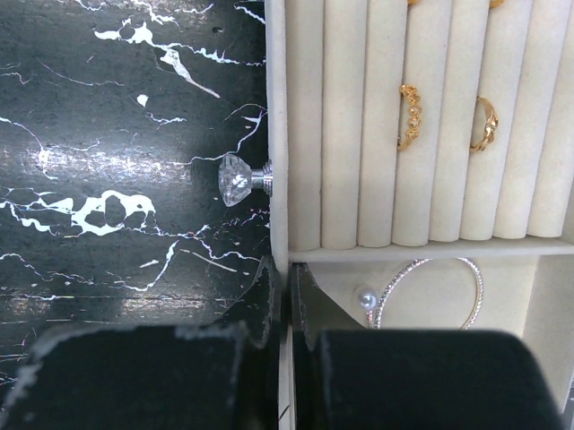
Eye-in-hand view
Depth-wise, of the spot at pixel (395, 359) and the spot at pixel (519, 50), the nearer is the spot at pixel (395, 359).
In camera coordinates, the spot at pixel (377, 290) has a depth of 20.1 cm.
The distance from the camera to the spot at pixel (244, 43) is 18.3 cm.
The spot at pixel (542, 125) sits 17.9 cm from the camera.
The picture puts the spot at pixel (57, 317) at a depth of 20.3 cm.
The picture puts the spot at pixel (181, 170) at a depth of 19.4 cm.
